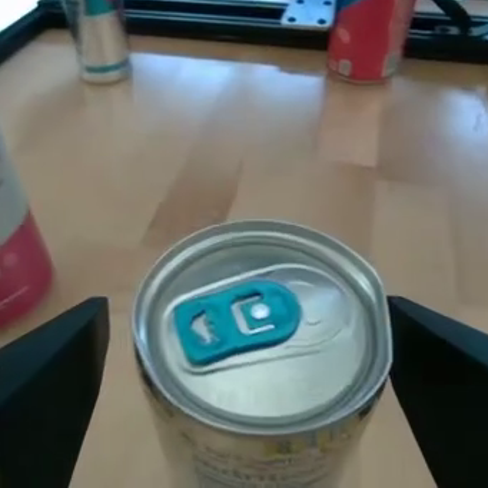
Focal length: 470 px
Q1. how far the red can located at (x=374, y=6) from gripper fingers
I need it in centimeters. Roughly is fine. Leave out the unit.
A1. 35

